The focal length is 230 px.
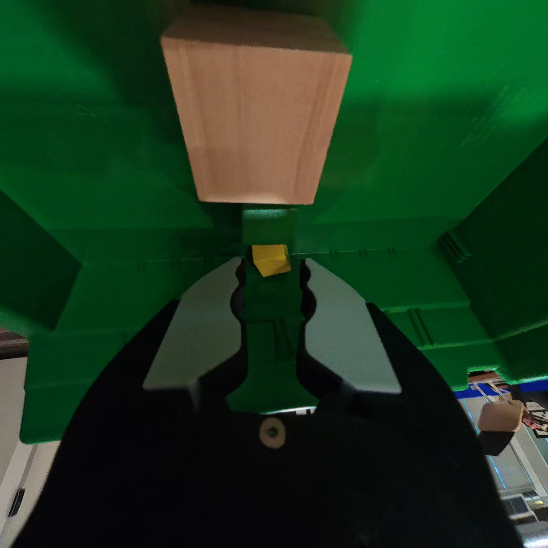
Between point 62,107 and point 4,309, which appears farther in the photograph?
point 4,309

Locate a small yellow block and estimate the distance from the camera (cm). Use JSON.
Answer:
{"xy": [270, 259], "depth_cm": 14.1}

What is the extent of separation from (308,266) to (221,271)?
0.044 metres

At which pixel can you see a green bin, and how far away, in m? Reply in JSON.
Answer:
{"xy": [415, 148], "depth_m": 0.112}

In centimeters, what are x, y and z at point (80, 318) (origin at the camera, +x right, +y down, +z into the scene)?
(-11.7, 2.7, 13.9)

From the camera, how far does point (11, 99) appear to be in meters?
0.078

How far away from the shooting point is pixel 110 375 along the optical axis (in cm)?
6.6

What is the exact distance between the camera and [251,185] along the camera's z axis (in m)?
0.072

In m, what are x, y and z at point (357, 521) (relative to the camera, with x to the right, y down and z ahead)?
(0.014, 0.042, 0.039)

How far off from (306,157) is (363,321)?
60 millimetres

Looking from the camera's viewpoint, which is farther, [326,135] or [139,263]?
[139,263]

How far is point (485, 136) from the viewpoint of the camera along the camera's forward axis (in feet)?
0.364

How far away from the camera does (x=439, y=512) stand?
0.040m

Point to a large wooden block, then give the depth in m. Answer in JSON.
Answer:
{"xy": [255, 118], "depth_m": 0.056}

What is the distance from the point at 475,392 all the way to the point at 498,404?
17.7 centimetres

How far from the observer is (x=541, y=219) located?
120 millimetres

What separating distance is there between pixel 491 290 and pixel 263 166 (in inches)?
6.66

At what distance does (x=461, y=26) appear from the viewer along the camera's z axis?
0.253 feet

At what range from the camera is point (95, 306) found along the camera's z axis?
0.468 feet

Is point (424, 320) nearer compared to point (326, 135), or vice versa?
point (326, 135)
